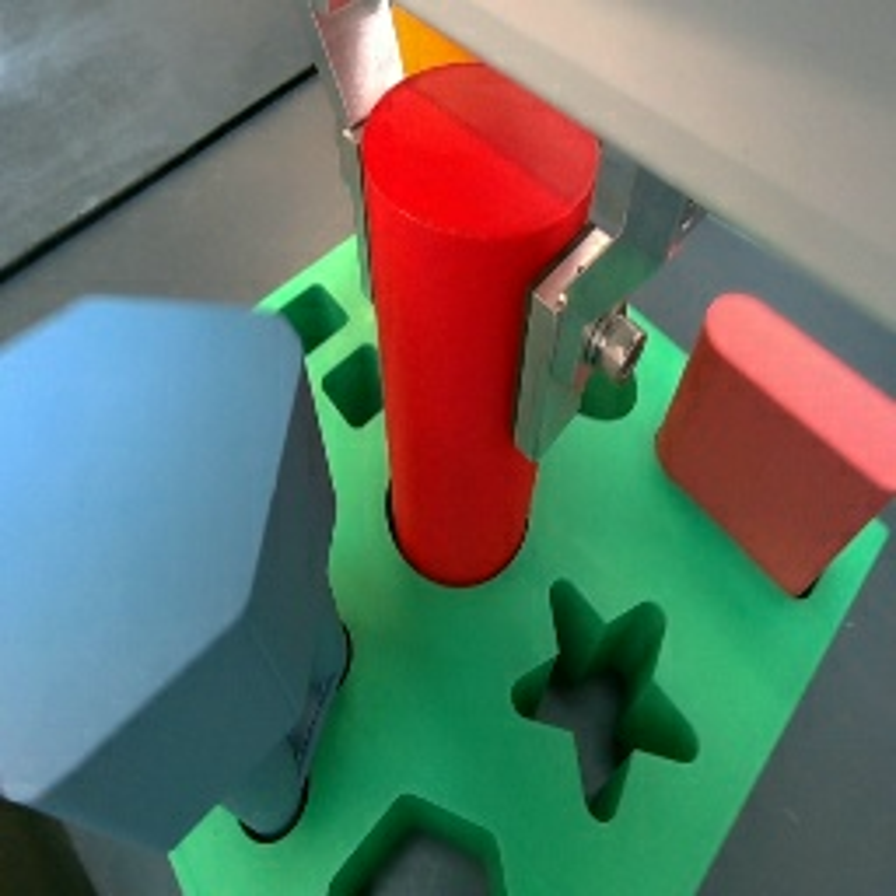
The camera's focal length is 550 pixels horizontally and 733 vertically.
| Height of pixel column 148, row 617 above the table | 15.1 cm. |
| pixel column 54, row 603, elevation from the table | 15.0 cm. |
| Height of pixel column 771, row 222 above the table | 17.9 cm. |
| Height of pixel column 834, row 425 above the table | 10.1 cm. |
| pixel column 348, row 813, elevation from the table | 4.9 cm. |
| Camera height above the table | 22.1 cm. |
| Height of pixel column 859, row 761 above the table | 0.0 cm. |
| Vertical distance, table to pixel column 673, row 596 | 5.0 cm. |
